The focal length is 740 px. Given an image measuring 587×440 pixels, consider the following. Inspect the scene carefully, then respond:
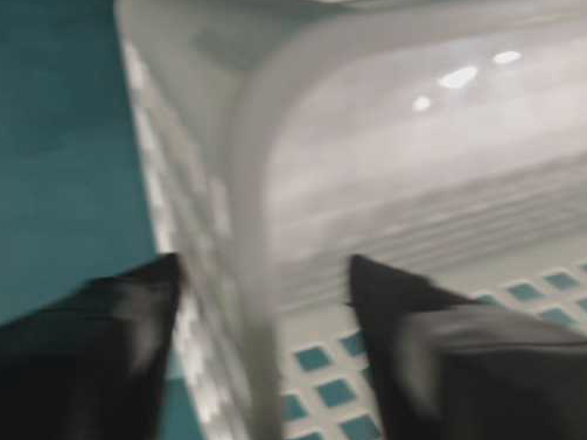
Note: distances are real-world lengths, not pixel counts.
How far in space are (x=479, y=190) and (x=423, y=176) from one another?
0.025 m

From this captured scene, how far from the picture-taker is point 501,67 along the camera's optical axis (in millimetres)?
242

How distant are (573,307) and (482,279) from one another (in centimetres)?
3.2

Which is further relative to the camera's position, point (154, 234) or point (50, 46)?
point (154, 234)

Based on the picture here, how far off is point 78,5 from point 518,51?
0.455 ft

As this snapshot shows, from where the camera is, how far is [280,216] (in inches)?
9.23

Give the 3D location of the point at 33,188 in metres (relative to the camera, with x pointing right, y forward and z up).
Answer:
(-0.072, 0.202, 0.009)

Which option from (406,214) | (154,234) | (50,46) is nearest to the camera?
(50,46)

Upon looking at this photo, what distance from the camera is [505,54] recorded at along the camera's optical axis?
24.0 centimetres

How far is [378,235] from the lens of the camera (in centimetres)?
25.1

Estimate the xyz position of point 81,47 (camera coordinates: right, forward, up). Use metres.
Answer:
(-0.056, 0.193, 0.045)

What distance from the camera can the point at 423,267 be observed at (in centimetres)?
26.3

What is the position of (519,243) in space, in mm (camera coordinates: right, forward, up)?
(84, 275, -9)

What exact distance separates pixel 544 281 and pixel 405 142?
0.243ft

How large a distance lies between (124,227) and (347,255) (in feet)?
0.248

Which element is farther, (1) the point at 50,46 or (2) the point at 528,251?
(2) the point at 528,251

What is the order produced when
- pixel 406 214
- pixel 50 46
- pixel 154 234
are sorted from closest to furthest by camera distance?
pixel 50 46, pixel 154 234, pixel 406 214

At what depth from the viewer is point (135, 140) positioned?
20.8 centimetres

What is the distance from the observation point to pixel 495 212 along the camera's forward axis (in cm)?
26.6

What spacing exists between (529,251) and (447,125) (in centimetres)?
6.5

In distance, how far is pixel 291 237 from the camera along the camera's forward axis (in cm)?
23.9

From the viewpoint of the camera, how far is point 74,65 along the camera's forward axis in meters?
0.194
